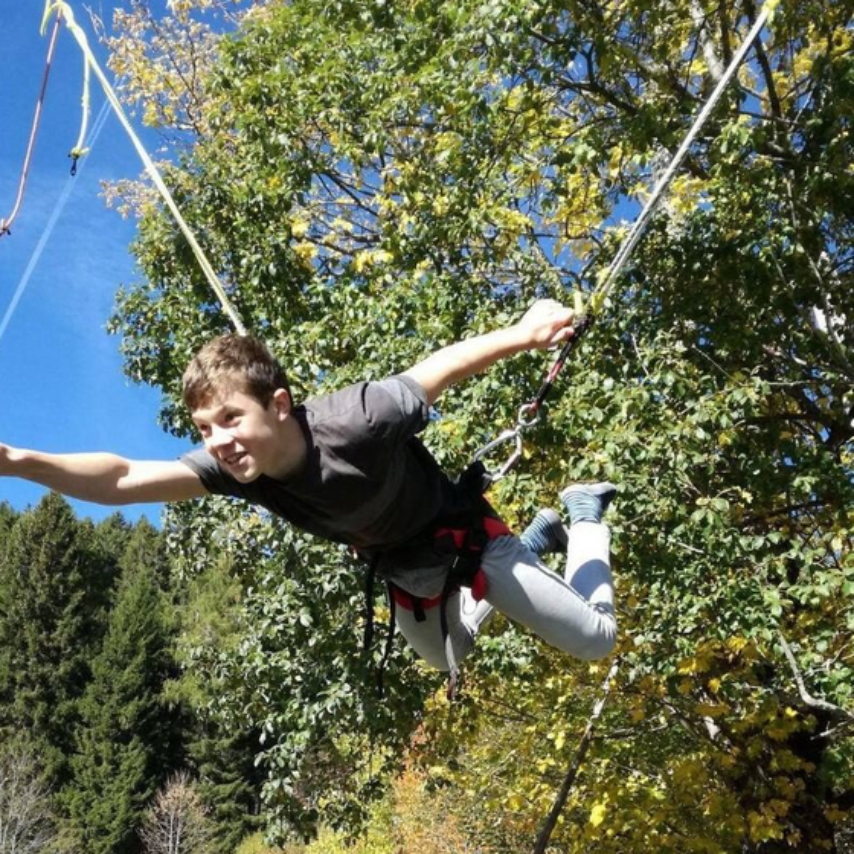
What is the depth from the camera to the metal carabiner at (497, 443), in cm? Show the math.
Opposite edges: (474, 461), (520, 426)
Actual size across the view ~ 18.5 cm
Apparent size = sqrt((520 - 474)**2 + (461 - 426)**2) = 58 px
Focal length ~ 930 px
Distance from the camera = focal length * actual size / apparent size = 930 * 18.5 / 58 = 296.6 cm
